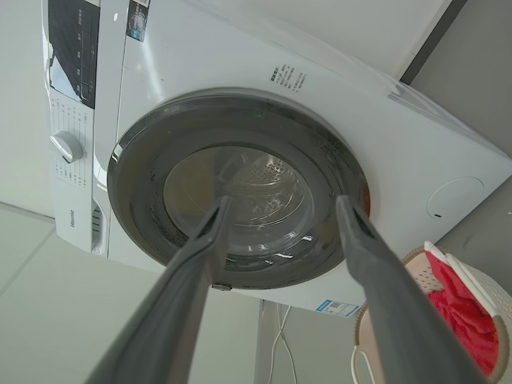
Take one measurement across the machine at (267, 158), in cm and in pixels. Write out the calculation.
Actual span ≈ 83.2 cm
Edge pixels: (50, 108), (474, 207)
Apparent span = √((474 - 50)² + (207 - 108)²) = 435 px
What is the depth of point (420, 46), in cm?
88.8
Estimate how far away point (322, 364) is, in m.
0.934
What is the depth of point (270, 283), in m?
0.655
